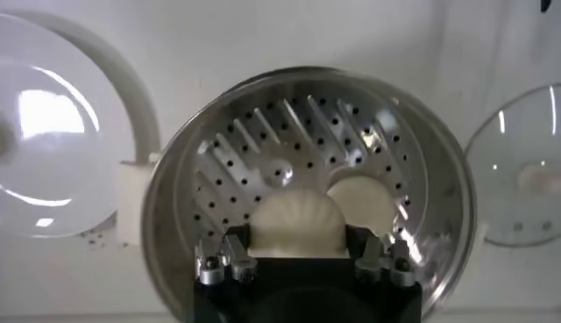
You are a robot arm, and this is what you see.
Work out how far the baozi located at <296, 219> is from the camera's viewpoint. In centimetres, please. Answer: approximately 22.6 cm
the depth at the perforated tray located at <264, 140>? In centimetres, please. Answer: approximately 29.6 cm
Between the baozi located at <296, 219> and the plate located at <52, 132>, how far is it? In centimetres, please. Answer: approximately 40.9 cm
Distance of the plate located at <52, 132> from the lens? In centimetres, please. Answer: approximately 42.0 cm
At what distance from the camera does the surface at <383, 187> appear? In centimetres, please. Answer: approximately 30.4 cm
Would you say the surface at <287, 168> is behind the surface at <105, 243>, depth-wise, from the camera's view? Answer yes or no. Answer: no
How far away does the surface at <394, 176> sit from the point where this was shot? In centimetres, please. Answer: approximately 31.4 cm
